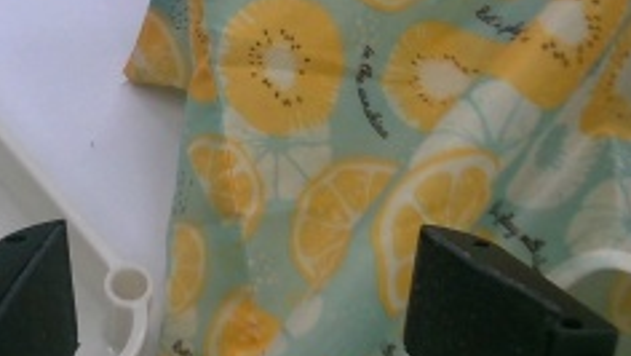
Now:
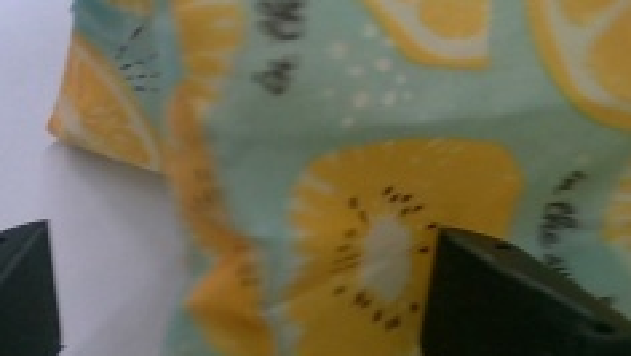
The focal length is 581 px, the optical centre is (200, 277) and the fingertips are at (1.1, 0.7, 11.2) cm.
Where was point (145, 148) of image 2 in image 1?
[177, 66]
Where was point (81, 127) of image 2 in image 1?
[144, 61]
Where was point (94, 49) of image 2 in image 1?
[159, 12]
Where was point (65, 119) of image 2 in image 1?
[136, 60]
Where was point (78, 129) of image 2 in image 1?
[142, 63]
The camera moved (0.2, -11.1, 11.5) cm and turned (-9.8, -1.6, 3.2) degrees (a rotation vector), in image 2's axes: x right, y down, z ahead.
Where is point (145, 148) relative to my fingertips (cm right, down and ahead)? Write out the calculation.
Same point in image 1: (177, 66)
Lens distortion: small
Corrected for the turn = (177, 66) rotated by (9.8, 1.6, -3.2) degrees = (176, -53)
Shift in y = -53 - 148 = -201 px
Pixels from centre = -53 - 277 = -330 px
Depth = (focal length * move down - pixels from centre * move ahead) / shift = (581 * (-11.1) - (-330) * 11.5) / (-201) = (-6449.1 - (-3795)) / (-201) = -2654.1 / (-201) = 13.2 cm
Right of the camera = (x - centre x) * depth / focal length = (145 - 200) * 13.2 / 581 = -1.2 cm
Down from the camera = (y - centre y) * depth / focal length = (148 - 277) * 13.2 / 581 = -2.9 cm
Offset = (right, down, depth) - fingertips = (-1.2, -2.9, 13.2) - (1.1, 0.7, 11.2) = (-2.3, -3.6, 2.0) cm
If I closed now, would that point be between the fingertips? no
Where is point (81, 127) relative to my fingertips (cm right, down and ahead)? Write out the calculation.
Same point in image 1: (144, 61)
Lens distortion: small
Corrected for the turn = (144, 61) rotated by (9.8, 1.6, -3.2) degrees = (141, -57)
Shift in y = -57 - 127 = -184 px
Pixels from centre = -57 - 277 = -334 px
Depth = (focal length * move down - pixels from centre * move ahead) / shift = (581 * (-11.1) - (-334) * 11.5) / (-184) = (-6449.1 - (-3841)) / (-184) = -2608.1 / (-184) = 14.2 cm
Right of the camera = (x - centre x) * depth / focal length = (81 - 200) * 14.2 / 581 = -2.9 cm
Down from the camera = (y - centre y) * depth / focal length = (127 - 277) * 14.2 / 581 = -3.7 cm
Offset = (right, down, depth) - fingertips = (-2.9, -3.7, 14.2) - (1.1, 0.7, 11.2) = (-4.0, -4.4, 3.0) cm
If I closed now, would that point be between the fingertips? no
